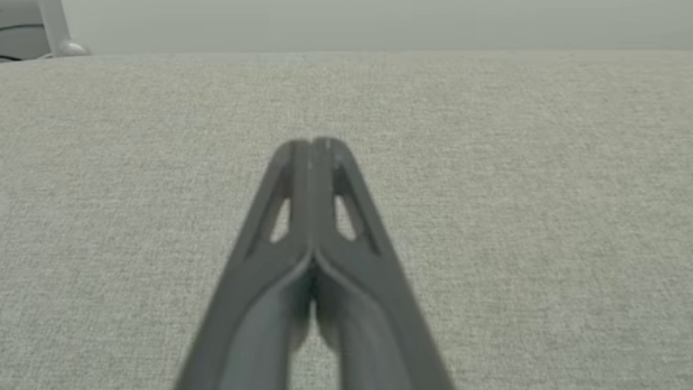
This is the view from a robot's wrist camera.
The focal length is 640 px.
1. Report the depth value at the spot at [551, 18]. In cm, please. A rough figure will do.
around 68 centimetres
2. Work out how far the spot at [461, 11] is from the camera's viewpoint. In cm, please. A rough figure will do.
around 68 centimetres
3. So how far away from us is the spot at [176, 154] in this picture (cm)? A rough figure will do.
around 35 centimetres
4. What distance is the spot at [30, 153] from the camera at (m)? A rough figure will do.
around 0.36 metres
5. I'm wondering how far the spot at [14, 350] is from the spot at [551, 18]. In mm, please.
around 607 millimetres
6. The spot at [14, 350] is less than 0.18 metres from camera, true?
no
